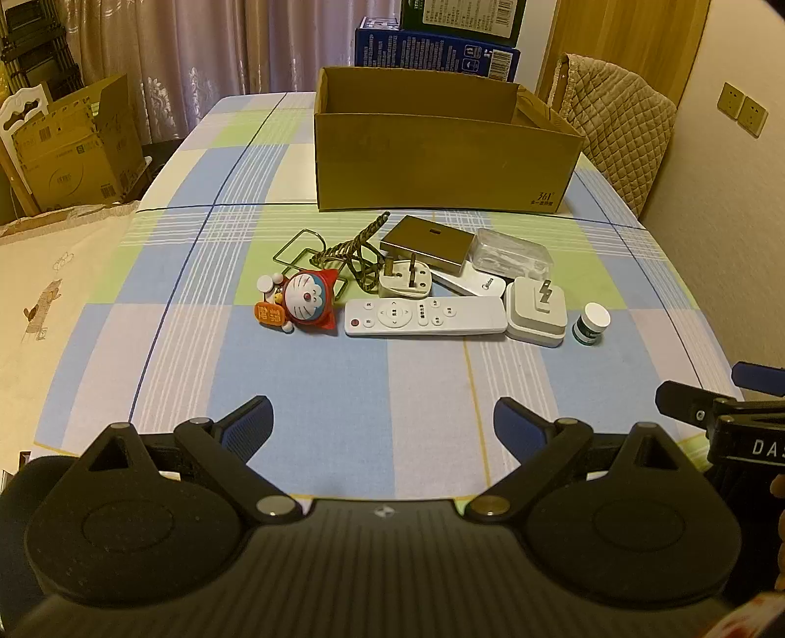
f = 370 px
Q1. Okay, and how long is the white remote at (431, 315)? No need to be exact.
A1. It's about 15 cm long.

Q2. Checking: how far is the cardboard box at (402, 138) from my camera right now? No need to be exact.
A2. It's about 37 cm away.

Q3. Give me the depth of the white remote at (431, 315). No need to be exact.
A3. Maybe 33 cm.

